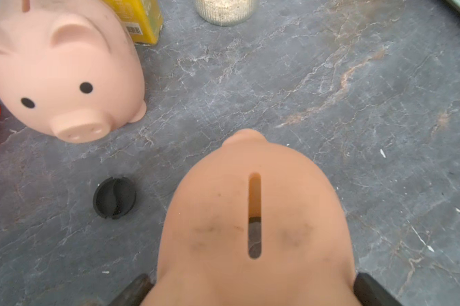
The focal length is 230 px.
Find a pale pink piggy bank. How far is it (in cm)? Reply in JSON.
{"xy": [53, 50], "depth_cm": 14.5}
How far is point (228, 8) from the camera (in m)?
0.26
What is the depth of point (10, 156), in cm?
21.9
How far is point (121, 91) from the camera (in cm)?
17.8
